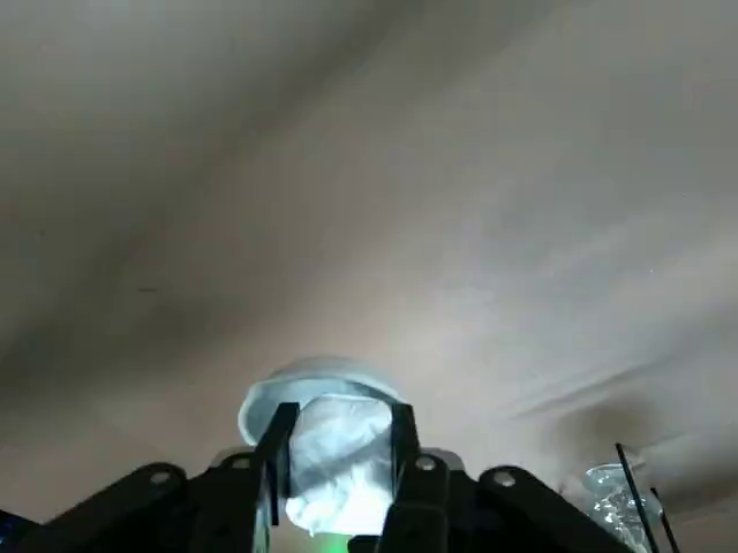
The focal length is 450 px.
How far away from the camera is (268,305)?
371 mm

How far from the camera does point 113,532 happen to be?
88mm

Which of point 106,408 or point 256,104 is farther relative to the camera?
point 106,408

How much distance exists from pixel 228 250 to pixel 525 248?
22.3 cm

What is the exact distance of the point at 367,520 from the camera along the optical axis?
13.1 centimetres

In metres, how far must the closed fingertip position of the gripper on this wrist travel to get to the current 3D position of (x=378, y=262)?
0.200

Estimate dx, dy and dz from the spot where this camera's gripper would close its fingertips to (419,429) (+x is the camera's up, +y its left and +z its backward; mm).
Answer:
(-101, -58, -306)

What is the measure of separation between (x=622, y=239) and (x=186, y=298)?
34.3 cm

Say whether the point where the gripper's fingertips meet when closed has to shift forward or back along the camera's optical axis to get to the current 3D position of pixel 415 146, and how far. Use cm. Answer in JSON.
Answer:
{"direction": "forward", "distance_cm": 13.6}

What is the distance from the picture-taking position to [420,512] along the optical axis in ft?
0.274

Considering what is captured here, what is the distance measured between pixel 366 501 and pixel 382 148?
8.80 inches

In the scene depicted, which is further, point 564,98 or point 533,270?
point 533,270

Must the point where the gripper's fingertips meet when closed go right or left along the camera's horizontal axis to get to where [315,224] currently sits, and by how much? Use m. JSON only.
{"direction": "left", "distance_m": 0.032}

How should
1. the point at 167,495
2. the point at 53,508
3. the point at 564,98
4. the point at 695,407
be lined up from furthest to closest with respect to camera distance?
the point at 53,508 > the point at 695,407 > the point at 564,98 > the point at 167,495

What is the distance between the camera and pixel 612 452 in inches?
18.93

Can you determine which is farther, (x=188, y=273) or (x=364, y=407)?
(x=188, y=273)

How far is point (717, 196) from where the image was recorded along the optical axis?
1.005 ft

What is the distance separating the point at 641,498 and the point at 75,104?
609mm

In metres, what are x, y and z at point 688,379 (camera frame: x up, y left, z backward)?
(-0.090, -0.296, -0.412)

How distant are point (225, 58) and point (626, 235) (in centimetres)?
29.8

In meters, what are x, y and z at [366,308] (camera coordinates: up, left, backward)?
(-0.021, 0.004, -0.370)

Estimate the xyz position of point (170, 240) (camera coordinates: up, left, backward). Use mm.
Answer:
(32, 151, -336)

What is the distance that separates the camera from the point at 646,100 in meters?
0.273

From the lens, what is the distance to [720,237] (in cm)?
32.5

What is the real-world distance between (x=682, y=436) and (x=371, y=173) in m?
0.430

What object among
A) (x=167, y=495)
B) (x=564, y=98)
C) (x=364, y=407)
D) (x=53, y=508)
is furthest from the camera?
(x=53, y=508)

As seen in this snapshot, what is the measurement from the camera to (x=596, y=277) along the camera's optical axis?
347mm
